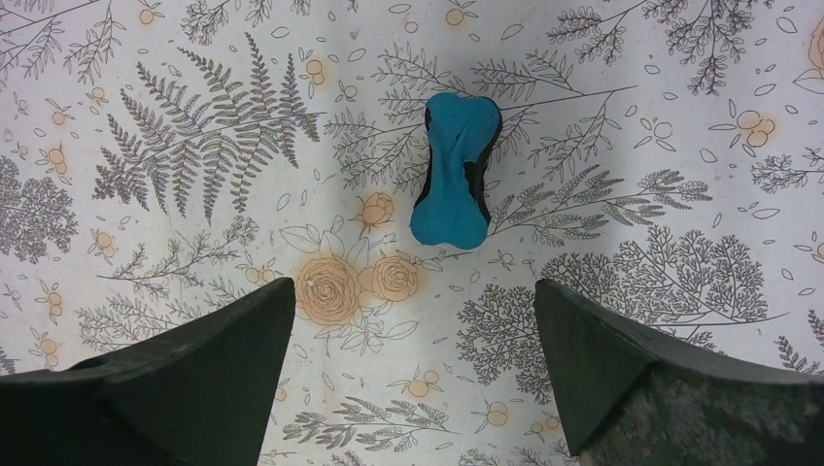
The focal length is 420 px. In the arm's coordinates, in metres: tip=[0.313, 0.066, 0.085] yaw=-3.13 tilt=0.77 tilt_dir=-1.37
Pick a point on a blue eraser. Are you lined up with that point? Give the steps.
Blue eraser: at (454, 173)
Going straight down, the gripper lands at: (442, 250)
Gap right in the picture: about 0.008 m
Gap up in the picture: about 0.041 m
Picture right, in the arm's axes = (cos(yaw), sin(yaw)) = (cos(-3.13), sin(-3.13)) = (-1.000, -0.012)
Picture up, in the arm's axes = (-sin(yaw), cos(yaw)) = (0.012, -1.000)
Move = gap right * picture right + gap up * picture up = 0.008 * (-1.000, -0.012) + 0.041 * (0.012, -1.000) = (-0.008, -0.041) m
Goal = tip + move = (0.313, 0.066) + (-0.008, -0.041) = (0.305, 0.025) m
Length of the move = sqrt((-0.008)^2 + (-0.041)^2) = 0.042 m
Lined up (within 0.02 m)? 0.042 >= 0.02, so no
